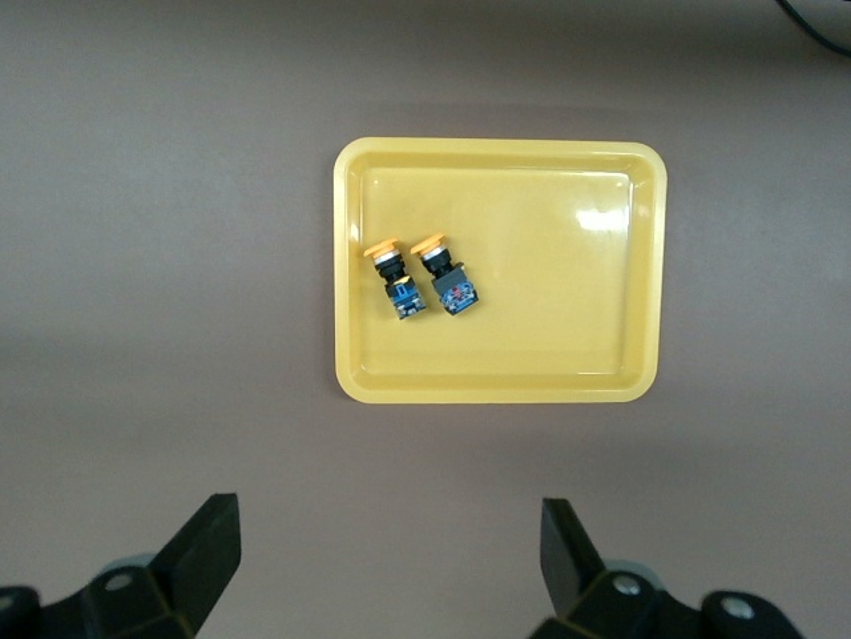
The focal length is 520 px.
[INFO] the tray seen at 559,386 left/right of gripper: right
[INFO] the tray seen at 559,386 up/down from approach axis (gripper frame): down 5.2 centimeters
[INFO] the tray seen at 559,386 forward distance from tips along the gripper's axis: 37.0 centimeters
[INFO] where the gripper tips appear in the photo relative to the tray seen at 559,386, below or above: below
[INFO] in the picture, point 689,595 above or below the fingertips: below
